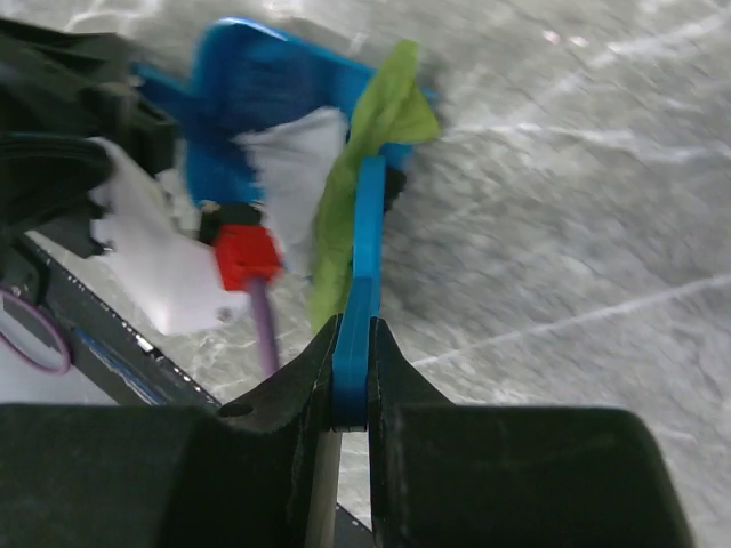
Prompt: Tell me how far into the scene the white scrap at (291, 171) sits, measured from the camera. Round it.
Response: 9 in

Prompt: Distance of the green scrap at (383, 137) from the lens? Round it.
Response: 7 in

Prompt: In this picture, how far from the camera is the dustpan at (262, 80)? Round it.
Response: 9 in

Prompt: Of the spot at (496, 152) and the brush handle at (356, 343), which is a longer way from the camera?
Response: the spot at (496, 152)

